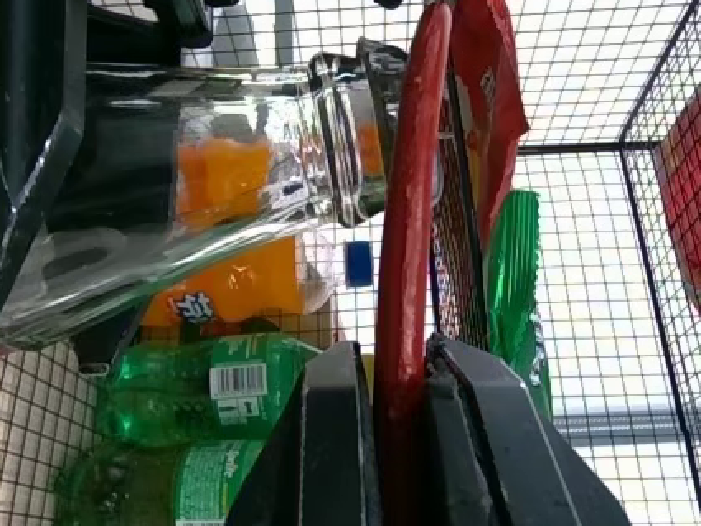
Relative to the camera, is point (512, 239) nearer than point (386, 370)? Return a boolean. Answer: False
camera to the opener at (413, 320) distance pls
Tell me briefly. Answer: I'd say 76 millimeters.
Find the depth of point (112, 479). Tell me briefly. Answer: I'd say 320 millimeters.
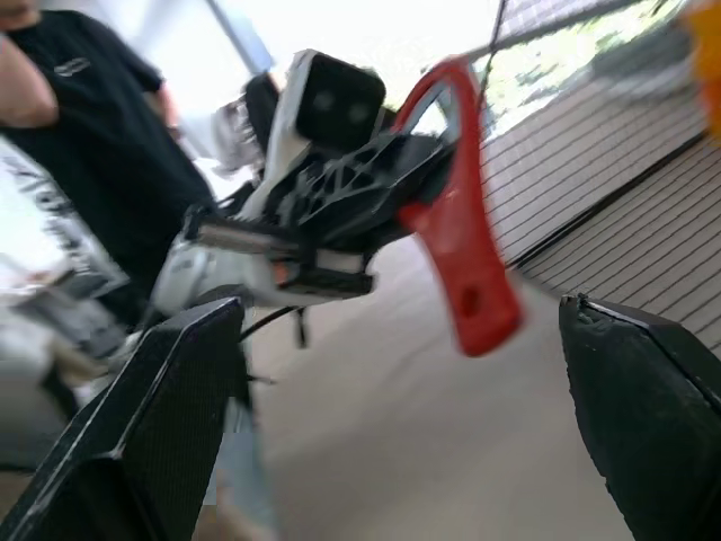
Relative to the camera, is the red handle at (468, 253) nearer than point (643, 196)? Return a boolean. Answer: True
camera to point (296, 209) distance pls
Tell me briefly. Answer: I'd say 183 millimeters.
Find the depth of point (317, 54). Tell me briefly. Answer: I'd say 207 millimeters.
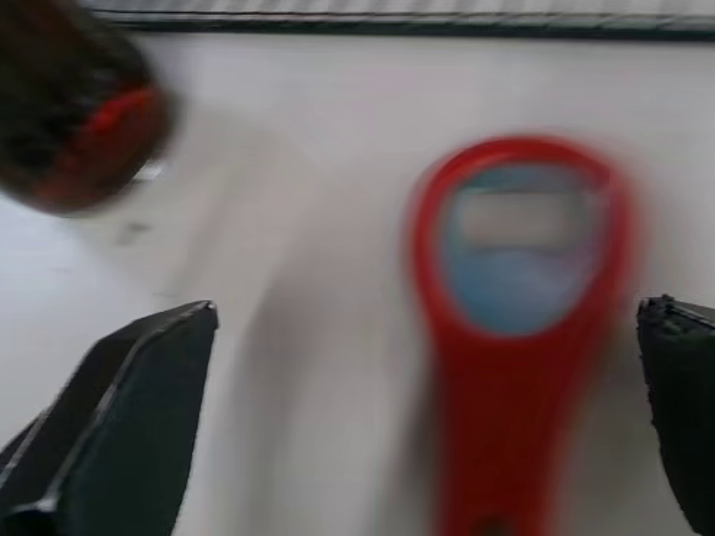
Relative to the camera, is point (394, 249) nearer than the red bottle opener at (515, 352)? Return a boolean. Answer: False
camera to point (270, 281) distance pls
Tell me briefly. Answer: I'd say 131 millimeters.
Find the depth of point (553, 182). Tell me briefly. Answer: I'd say 112 millimeters.
